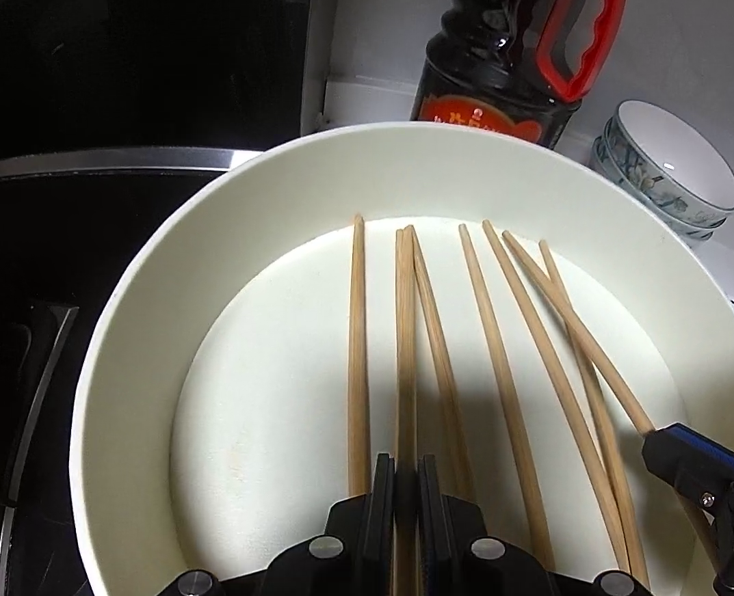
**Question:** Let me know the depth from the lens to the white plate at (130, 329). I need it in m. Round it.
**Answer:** Maybe 0.12 m.

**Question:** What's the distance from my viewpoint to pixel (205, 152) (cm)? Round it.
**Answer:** Roughly 28 cm from the viewpoint.

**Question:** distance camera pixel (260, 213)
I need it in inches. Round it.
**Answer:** Looks like 7 in.

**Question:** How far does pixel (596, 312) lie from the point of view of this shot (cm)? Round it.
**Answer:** Estimated at 21 cm.

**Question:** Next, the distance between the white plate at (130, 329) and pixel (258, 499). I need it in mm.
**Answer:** They're about 76 mm apart.

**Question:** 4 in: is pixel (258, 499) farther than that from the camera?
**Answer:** Yes.

